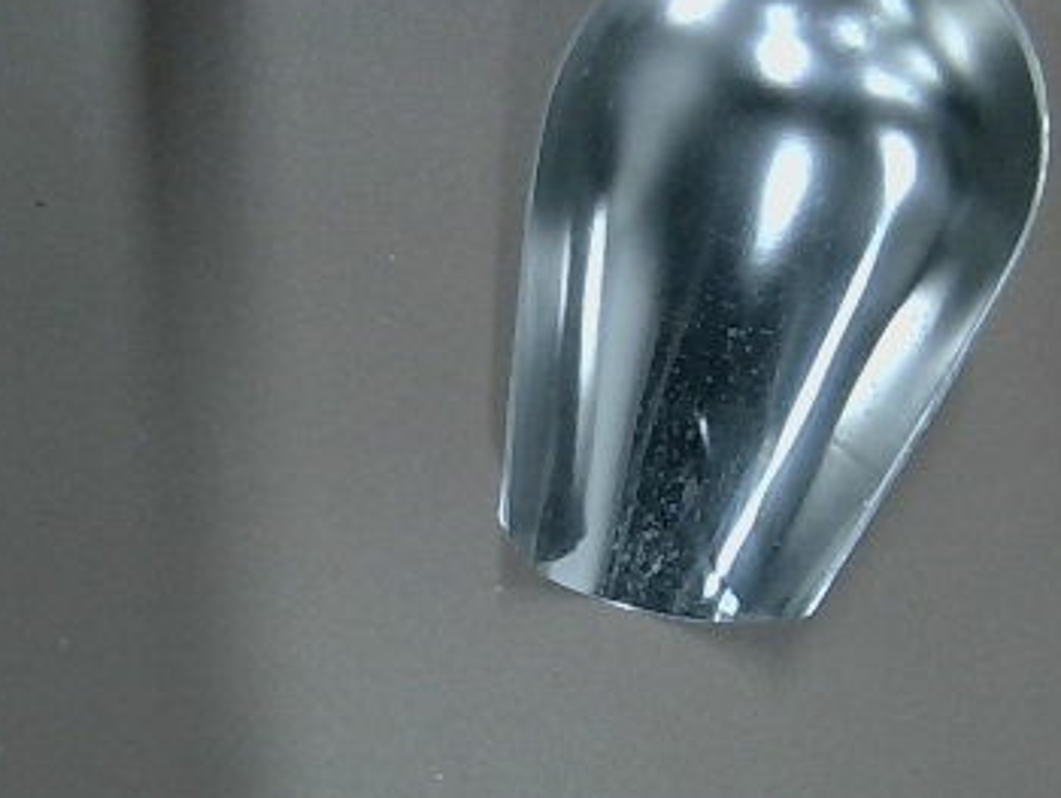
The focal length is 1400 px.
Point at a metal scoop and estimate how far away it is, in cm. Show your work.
Pixel: (777, 271)
Endpoints: (543, 133), (1025, 242)
Span in the image = sqrt((1025 - 543)^2 + (242 - 133)^2) = 494 px
Actual span: about 9.8 cm
Distance from the camera = focal length * actual span / span in the image = 1400 * 9.8 / 494 = 27.8 cm
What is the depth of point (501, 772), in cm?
31.8
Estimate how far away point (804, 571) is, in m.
0.30
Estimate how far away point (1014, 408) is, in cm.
31.3
